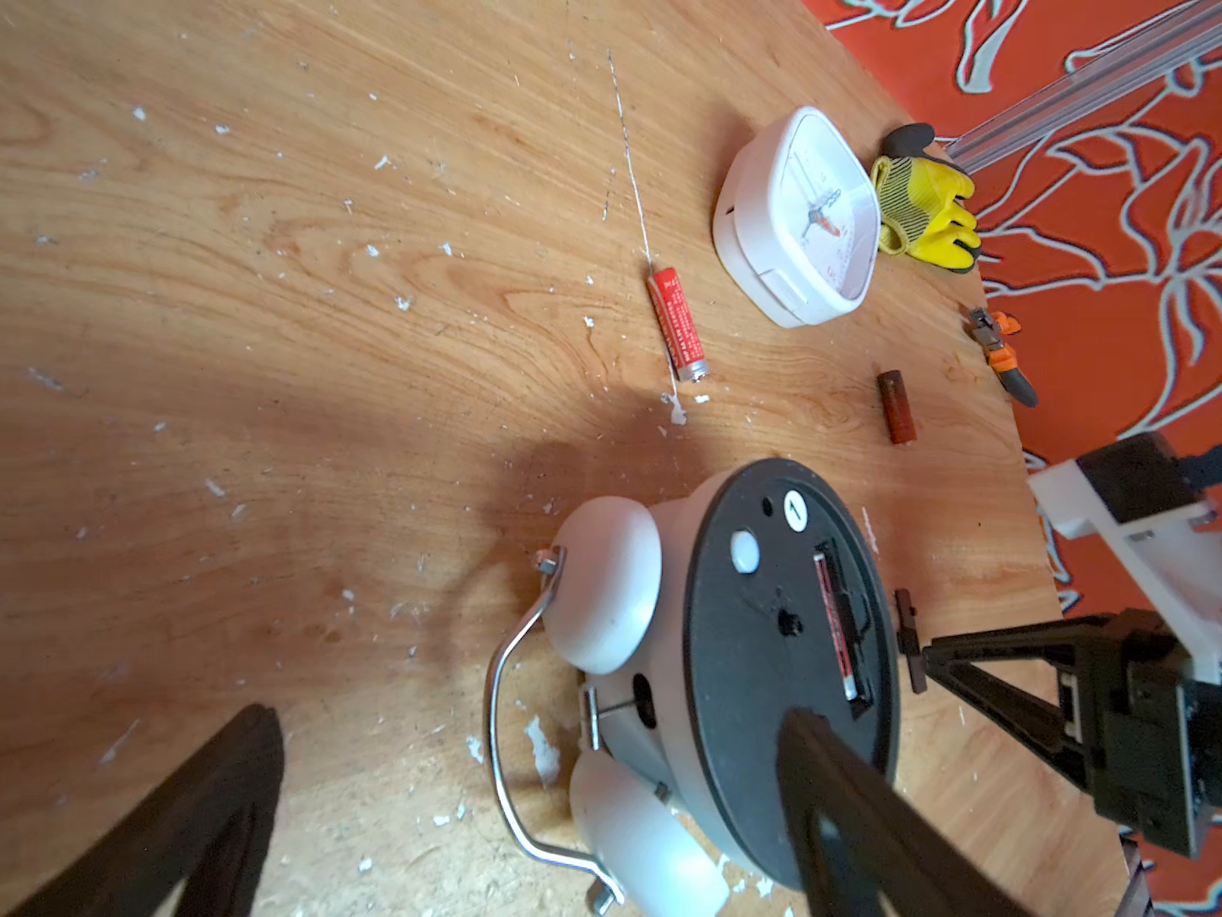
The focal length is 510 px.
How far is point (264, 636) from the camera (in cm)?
12.7
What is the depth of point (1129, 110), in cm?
55.3
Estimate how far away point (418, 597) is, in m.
0.15
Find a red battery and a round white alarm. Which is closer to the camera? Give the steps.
Red battery: pixel (668, 300), depth ≈ 23.1 cm
Round white alarm: pixel (796, 221), depth ≈ 26.9 cm
Comparison: 23.1 < 26.9
Closer to the camera: red battery
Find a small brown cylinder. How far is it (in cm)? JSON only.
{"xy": [893, 387], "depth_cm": 35.8}
